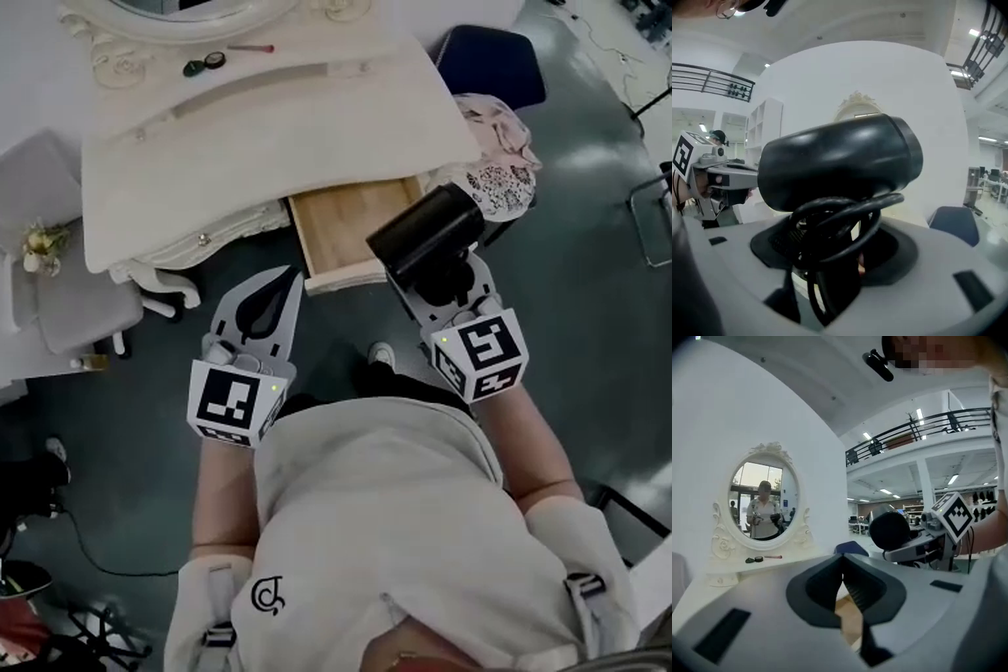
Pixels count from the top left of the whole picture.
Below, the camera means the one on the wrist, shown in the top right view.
**What's the range from the camera to the surface at (760, 111)? (Unit: centimeters)**
102.5 cm

**Calculate the distance from the surface at (755, 122) to the surface at (822, 123). (Unit: centimeters)**
117.1 cm

**From this vantage point, how far off is the surface at (903, 205)? (Unit: centimeters)**
55.3 cm

**Quick one: depth of the surface at (755, 122)? (Unit: centimeters)**
110.6 cm

**Relative to the camera, is the surface at (789, 113) nearer than the surface at (844, 90)? Write 1 for yes and 0 for no.**
0

**How far do you reckon the surface at (862, 96) is from the surface at (789, 113)? (Unit: centimeters)**
90.9 cm

**does the camera sit more than 170 cm from the surface at (822, 123)
Write 1 for yes and 0 for no.**
0

**What's the camera depth reading for the surface at (862, 96)? (Unit: centimeters)**
61.8 cm

